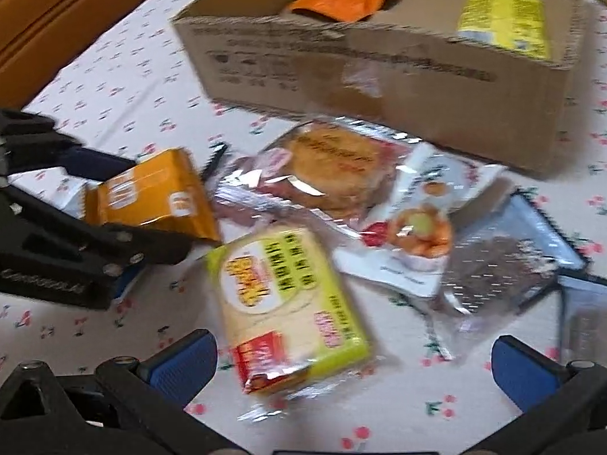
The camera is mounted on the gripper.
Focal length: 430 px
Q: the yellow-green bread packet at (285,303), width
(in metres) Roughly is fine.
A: 0.06 m.
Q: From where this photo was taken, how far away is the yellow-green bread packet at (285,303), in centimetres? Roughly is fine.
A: 19 cm.
